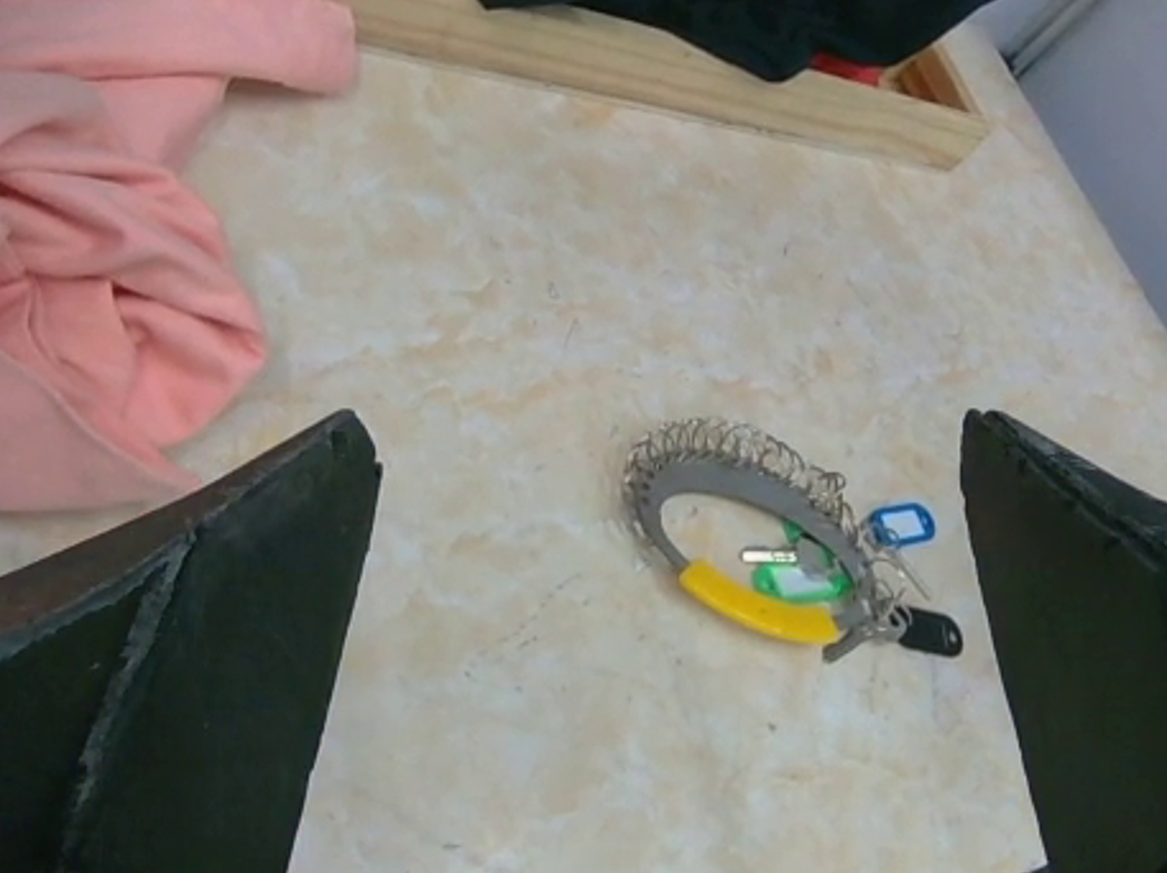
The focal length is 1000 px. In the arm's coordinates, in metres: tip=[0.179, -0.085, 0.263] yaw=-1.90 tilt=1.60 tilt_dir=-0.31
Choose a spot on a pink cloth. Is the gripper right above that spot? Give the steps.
Pink cloth: pixel (47, 320)
Going straight down, the gripper lands at: (281, 828)
Offset right in the image ~ -0.120 m
Offset up in the image ~ 0.123 m
Image right, in the arm's axes = (cos(yaw), sin(yaw)) = (cos(-1.90), sin(-1.90)) = (-0.323, -0.946)
Image up, in the arm's axes = (-sin(yaw), cos(yaw)) = (0.946, -0.323)
Move = offset right * image right + offset up * image up = -0.120 * (-0.323, -0.946) + 0.123 * (0.946, -0.323) = (0.155, 0.074) m
New position = tip + move = (0.179, -0.085) + (0.155, 0.074) = (0.334, -0.011) m
Distance to move = sqrt(0.155**2 + 0.074**2) = 0.172 m
Lined up (within 0.02 m)? 0.172 >= 0.02, so no
